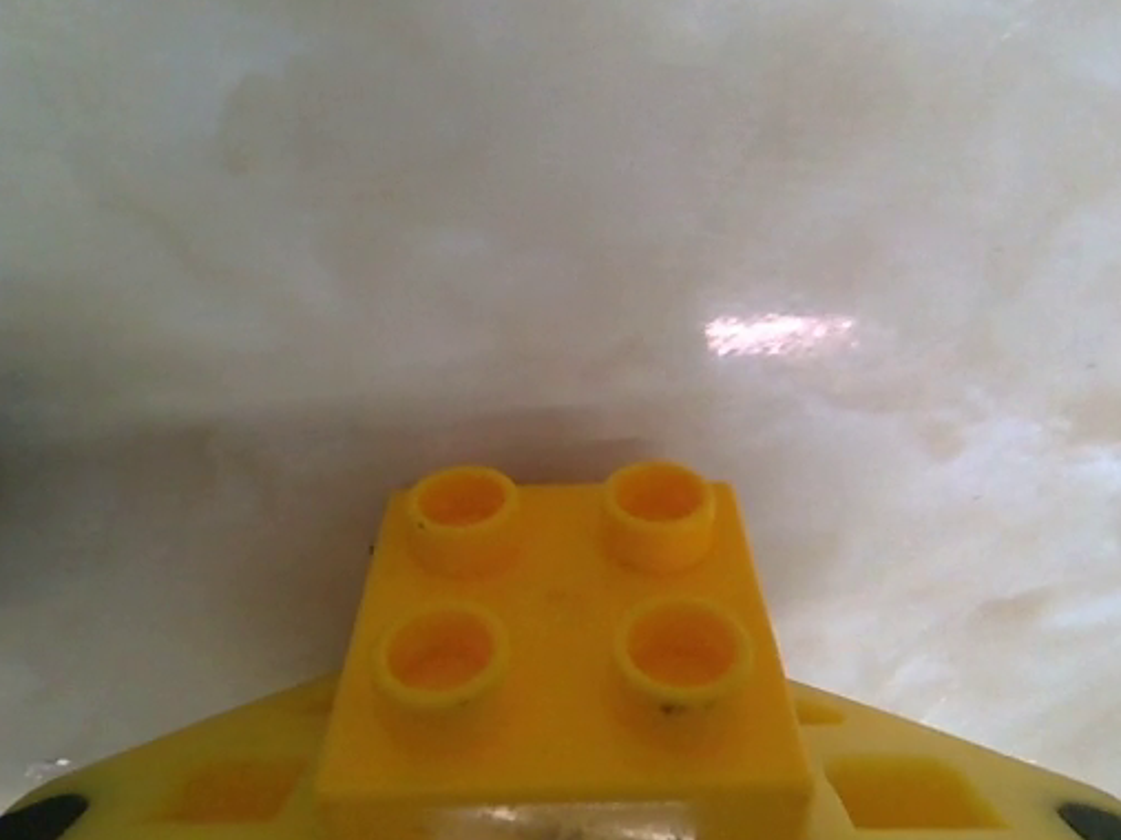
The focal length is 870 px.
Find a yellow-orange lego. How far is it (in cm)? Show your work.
Position in the image: (564, 642)
Opposite edges: (338, 690), (785, 688)
Size in pixels = √((785 - 338)² + (690 - 688)²) = 447 px
True size ≈ 3.3 cm
Depth = focal length · true size / size in pixels = 870 · 3.3 / 447 = 6.4 cm
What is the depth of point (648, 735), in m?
0.060
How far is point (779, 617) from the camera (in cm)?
10.3
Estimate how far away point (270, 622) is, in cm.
8.5
